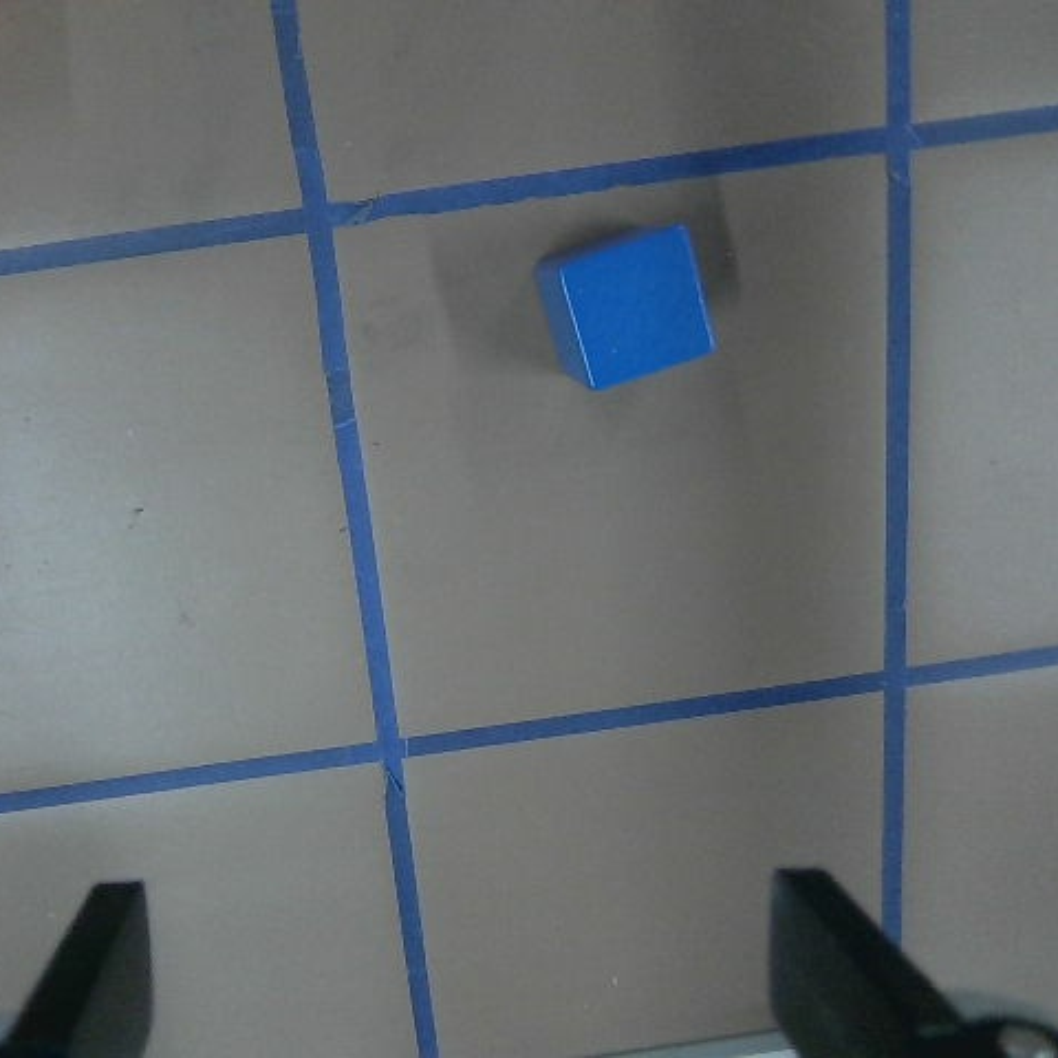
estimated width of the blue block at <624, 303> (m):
0.06
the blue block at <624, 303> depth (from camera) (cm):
38
